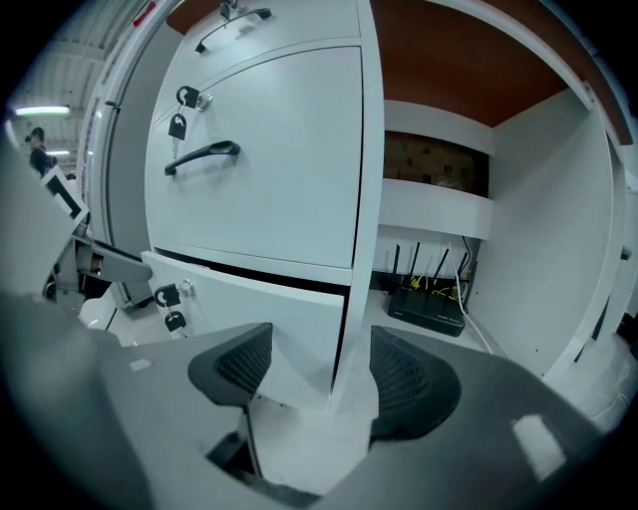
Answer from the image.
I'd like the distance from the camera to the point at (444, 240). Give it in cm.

49.3

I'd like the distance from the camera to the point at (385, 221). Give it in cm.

46.6

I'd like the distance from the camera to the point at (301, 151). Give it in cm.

9.0

